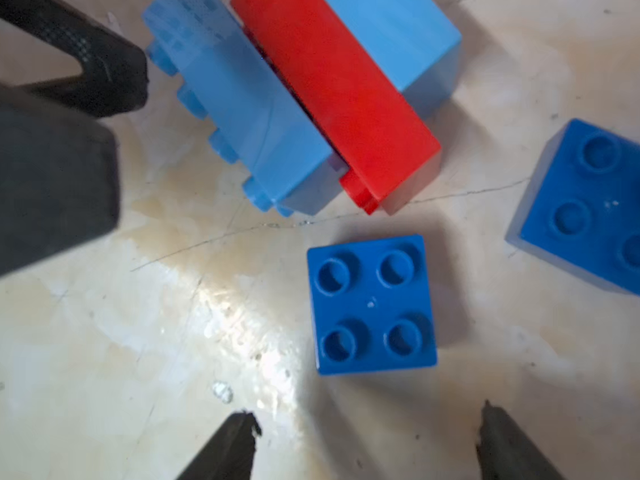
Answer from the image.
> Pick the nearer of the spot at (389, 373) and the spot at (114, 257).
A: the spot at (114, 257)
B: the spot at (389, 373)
B
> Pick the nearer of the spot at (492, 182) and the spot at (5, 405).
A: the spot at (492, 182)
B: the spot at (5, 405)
A
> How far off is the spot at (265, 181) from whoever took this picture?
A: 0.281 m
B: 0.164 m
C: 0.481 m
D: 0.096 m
D
